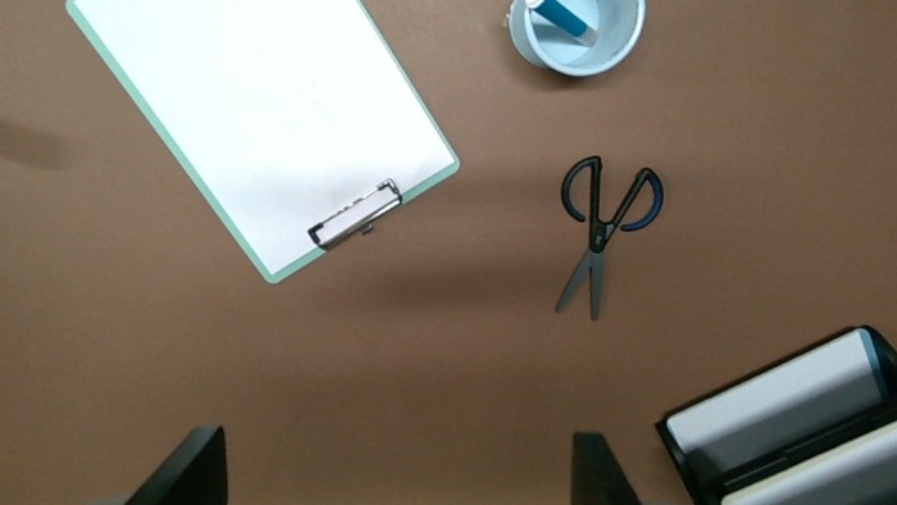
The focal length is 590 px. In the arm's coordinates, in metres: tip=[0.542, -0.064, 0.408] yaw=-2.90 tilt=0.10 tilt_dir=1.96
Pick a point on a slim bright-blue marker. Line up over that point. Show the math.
Slim bright-blue marker: pixel (560, 11)
Spot straight below the gripper: (420, 200)
Gap right in the picture: about 0.109 m
Gap up in the picture: about 0.159 m
Picture right, in the arm's axes = (cos(yaw), sin(yaw)) = (cos(-2.90), sin(-2.90)) = (-0.971, -0.239)
Picture up, in the arm's axes = (-sin(yaw), cos(yaw)) = (0.239, -0.971)
Move = gap right * picture right + gap up * picture up = 0.109 * (-0.971, -0.239) + 0.159 * (0.239, -0.971) = (-0.068, -0.180) m
New position = tip + move = (0.542, -0.064) + (-0.068, -0.180) = (0.474, -0.244) m
Length of the move = sqrt((-0.068)^2 + (-0.180)^2) = 0.192 m
Lined up to begin with (within 0.02 m)? 0.192 >= 0.02, so no
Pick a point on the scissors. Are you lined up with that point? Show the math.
Scissors: pixel (604, 225)
Spot straight below the gripper: (420, 200)
Gap right in the picture: about 0.177 m
Gap up in the picture: about -0.025 m
Picture right, in the arm's axes = (cos(yaw), sin(yaw)) = (cos(-2.90), sin(-2.90)) = (-0.971, -0.239)
Picture up, in the arm's axes = (-sin(yaw), cos(yaw)) = (0.239, -0.971)
Move = gap right * picture right + gap up * picture up = 0.177 * (-0.971, -0.239) + (-0.025) * (0.239, -0.971) = (-0.178, -0.018) m
New position = tip + move = (0.542, -0.064) + (-0.178, -0.018) = (0.364, -0.082) m
Length of the move = sqrt((-0.178)^2 + (-0.018)^2) = 0.179 m
Lined up (within 0.02 m)? 0.179 >= 0.02, so no
